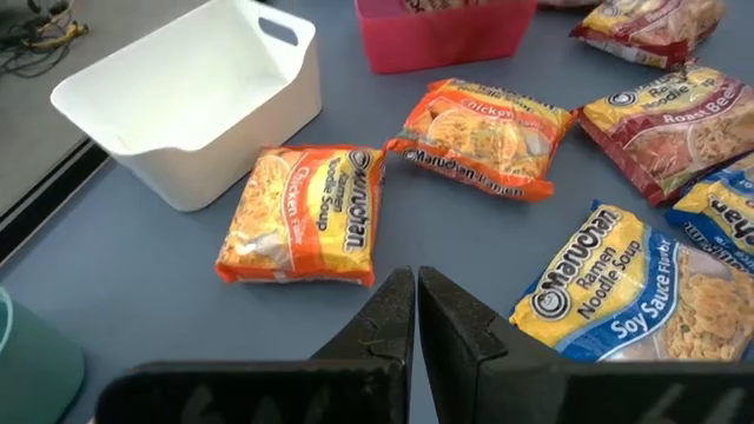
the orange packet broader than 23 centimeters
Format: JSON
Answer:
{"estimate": false}
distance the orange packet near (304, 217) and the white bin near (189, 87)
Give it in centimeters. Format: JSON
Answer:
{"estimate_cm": 22.1}
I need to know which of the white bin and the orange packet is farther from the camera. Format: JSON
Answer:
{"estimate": "white bin"}
